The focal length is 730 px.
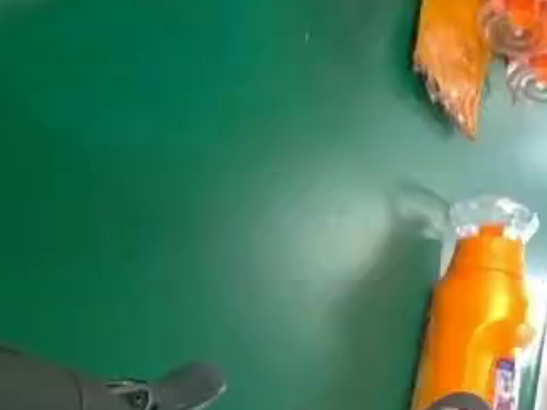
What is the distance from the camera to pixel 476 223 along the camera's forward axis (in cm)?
53.7

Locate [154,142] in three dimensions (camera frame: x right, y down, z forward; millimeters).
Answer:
(-45, -23, 280)

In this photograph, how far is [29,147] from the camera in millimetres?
233

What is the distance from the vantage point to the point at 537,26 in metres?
0.526

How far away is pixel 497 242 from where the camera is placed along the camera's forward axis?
500mm

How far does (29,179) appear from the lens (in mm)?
233

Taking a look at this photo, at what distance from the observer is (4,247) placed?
22.5 cm

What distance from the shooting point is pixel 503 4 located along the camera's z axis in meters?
0.523

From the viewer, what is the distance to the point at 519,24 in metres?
0.525

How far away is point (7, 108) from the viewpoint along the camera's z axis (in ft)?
0.742
